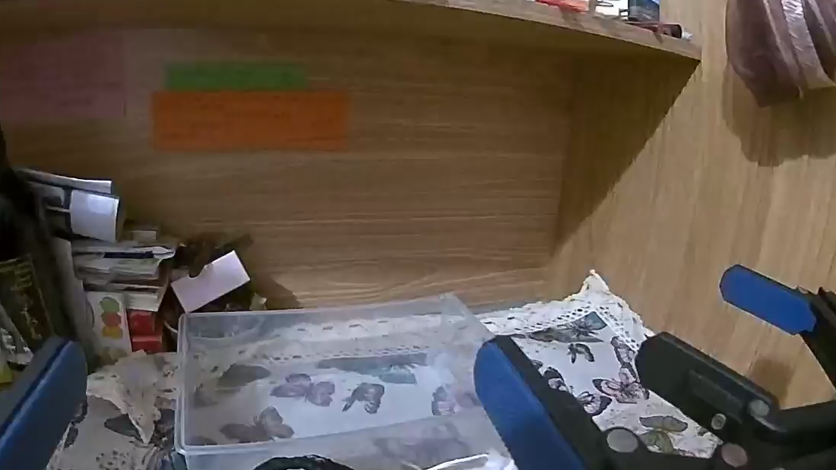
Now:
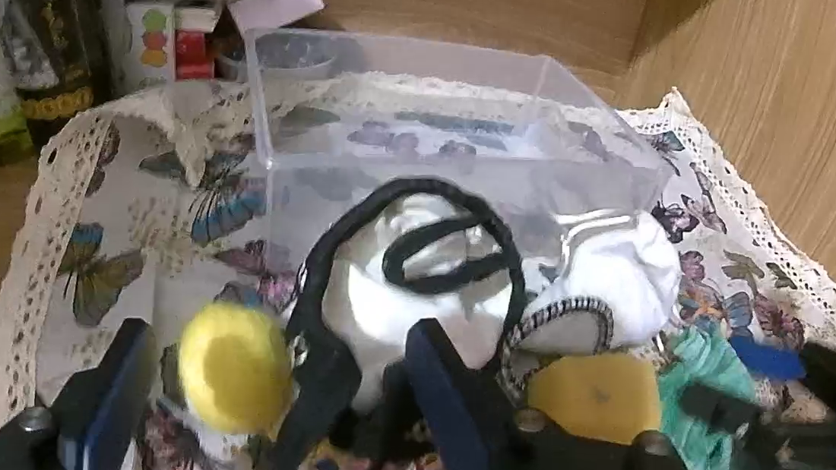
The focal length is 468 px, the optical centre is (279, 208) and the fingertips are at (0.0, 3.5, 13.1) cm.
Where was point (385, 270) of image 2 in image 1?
out of view
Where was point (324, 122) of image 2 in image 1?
[255, 379]
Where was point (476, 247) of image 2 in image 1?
out of view
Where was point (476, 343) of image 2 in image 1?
out of view
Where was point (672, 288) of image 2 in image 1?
out of view
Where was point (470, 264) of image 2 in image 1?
out of view
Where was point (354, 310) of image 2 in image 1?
out of view
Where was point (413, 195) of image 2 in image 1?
out of view
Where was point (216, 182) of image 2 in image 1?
[163, 439]
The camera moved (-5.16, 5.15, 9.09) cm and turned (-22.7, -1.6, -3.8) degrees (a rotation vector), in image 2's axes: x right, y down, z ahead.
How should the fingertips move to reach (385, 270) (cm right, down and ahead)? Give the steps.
In image 1: out of view, so can't triangulate
Estimated depth ≈ 15.4 cm
Right of the camera = (x - centre x) · depth / focal length = (385 - 279) · 15.4 / 468 = 3.5 cm
Down from the camera = (y - centre y) · depth / focal length = (270 - 208) · 15.4 / 468 = 2.0 cm
Offset = (right, down, depth) - fingertips = (3.5, 2.0, 15.4) - (0.0, 3.5, 13.1) = (3.5, -1.5, 2.3) cm
Between the fingers? no
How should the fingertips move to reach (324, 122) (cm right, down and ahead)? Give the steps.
In image 1: (255, 379)
Lens distortion: too large to triangulate
Estimated depth ≈ 36.0 cm
Right of the camera = (x - centre x) · depth / focal length = (324 - 279) · 36.0 / 468 = 3.5 cm
Down from the camera = (y - centre y) · depth / focal length = (122 - 208) · 36.0 / 468 = -6.6 cm
Offset = (right, down, depth) - fingertips = (3.5, -6.6, 36.0) - (0.0, 3.5, 13.1) = (3.5, -10.1, 22.9) cm
Between the fingers? no
